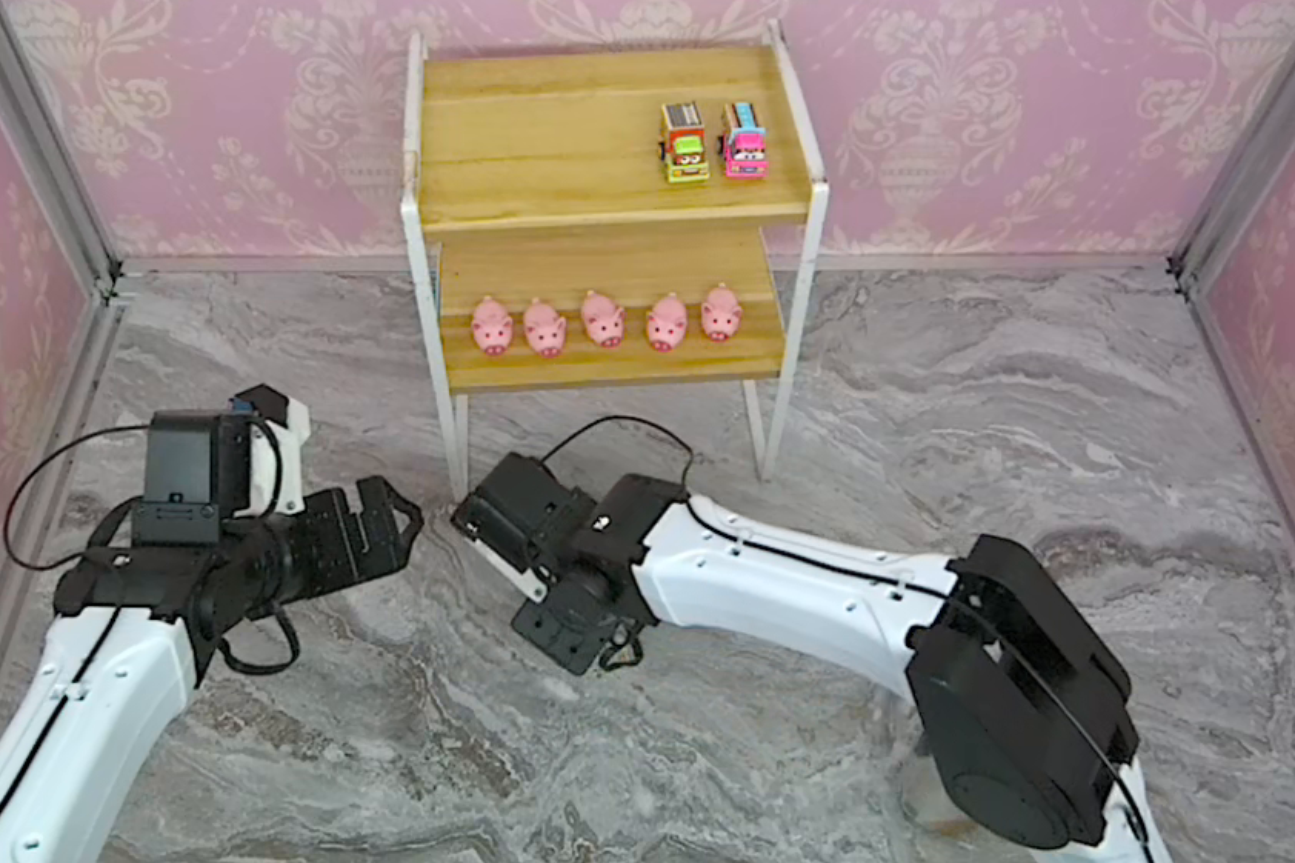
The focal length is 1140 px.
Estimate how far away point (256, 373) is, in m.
1.149
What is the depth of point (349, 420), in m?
1.108
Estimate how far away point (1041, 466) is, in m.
1.074
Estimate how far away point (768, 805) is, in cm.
87.5
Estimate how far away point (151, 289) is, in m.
1.227
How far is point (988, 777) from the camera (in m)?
0.539
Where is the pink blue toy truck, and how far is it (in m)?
(743, 148), 0.811 m
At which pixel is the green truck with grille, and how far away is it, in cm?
(683, 143), 81.0 cm
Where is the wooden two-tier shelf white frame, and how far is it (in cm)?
(600, 211), 81.2 cm
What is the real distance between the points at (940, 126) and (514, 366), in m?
0.516
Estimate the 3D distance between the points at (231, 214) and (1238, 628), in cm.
104.3
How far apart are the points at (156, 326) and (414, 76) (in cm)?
48.5
